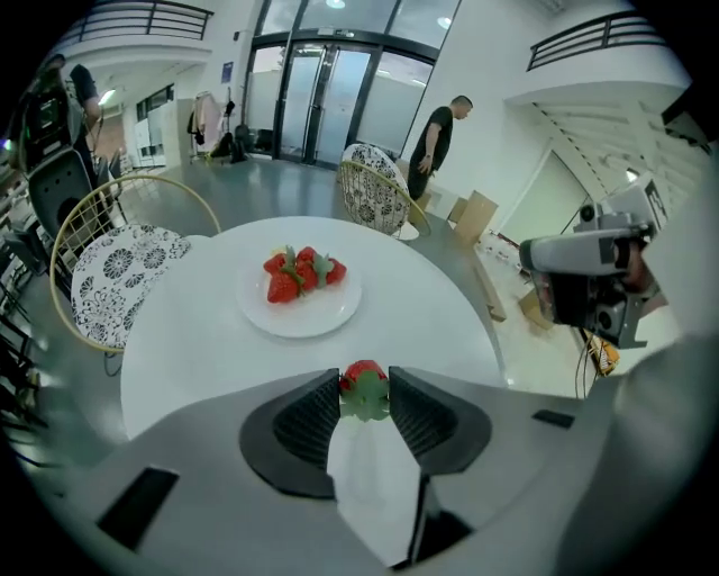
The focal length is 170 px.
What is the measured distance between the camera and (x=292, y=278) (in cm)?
17.8

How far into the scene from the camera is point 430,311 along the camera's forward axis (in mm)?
243

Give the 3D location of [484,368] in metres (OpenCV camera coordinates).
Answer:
(0.174, 0.115, 0.197)

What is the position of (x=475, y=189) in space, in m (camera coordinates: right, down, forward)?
(2.089, -1.792, 2.523)

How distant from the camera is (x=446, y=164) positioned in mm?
2357

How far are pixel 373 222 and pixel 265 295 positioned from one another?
0.630m

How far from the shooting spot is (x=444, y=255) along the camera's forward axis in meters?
2.044

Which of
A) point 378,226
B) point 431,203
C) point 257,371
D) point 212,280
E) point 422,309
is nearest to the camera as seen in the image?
point 257,371

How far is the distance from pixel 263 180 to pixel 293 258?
3004mm

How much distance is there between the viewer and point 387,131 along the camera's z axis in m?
2.405

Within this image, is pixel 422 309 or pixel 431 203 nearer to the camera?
pixel 422 309

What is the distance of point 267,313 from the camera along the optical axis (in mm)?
165

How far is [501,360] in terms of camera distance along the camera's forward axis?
134.3 cm

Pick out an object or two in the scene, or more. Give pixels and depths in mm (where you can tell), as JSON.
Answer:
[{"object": "worktop", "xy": [427, 303], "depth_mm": 253}, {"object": "strawberry", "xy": [362, 375]}, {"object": "plate", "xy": [302, 317], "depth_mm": 175}, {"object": "heaped berries", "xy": [302, 275], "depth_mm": 186}]

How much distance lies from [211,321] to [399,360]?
210mm

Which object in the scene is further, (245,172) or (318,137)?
(318,137)

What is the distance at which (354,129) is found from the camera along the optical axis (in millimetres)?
2457

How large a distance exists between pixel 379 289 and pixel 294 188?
8.837 ft
